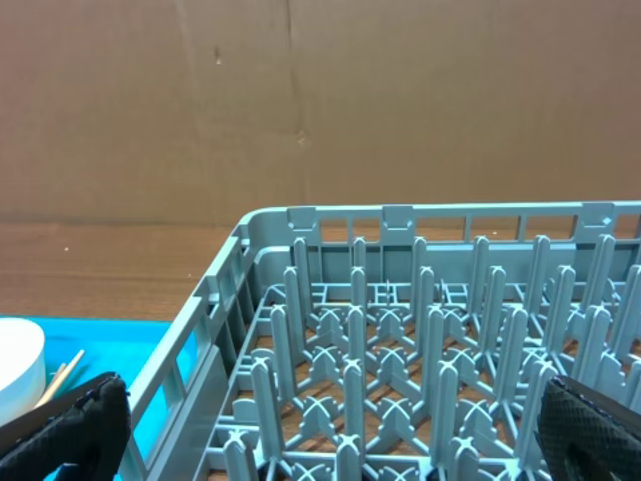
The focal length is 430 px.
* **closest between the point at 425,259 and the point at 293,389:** the point at 293,389
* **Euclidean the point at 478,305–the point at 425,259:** 64 mm
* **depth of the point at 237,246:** 376 mm
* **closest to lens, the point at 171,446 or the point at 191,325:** the point at 171,446
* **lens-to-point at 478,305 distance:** 392 mm
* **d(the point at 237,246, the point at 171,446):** 175 mm
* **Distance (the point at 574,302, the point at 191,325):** 371 mm
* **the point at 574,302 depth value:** 429 mm
